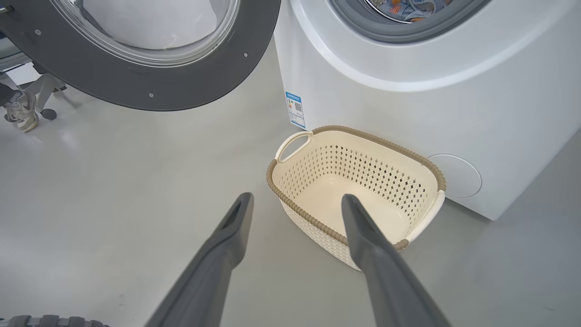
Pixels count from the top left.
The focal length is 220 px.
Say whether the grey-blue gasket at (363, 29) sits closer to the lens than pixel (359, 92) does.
Yes
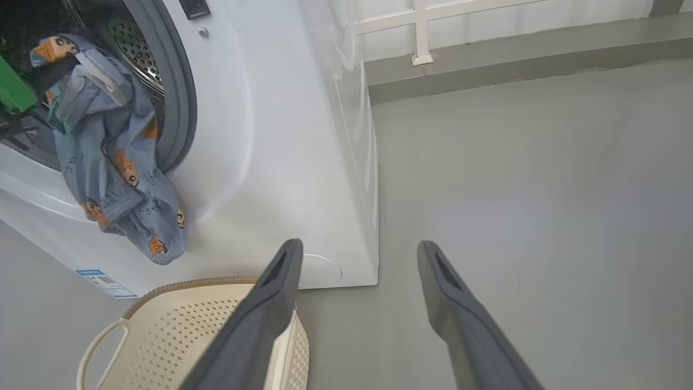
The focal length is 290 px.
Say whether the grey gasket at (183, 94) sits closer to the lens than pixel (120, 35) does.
Yes
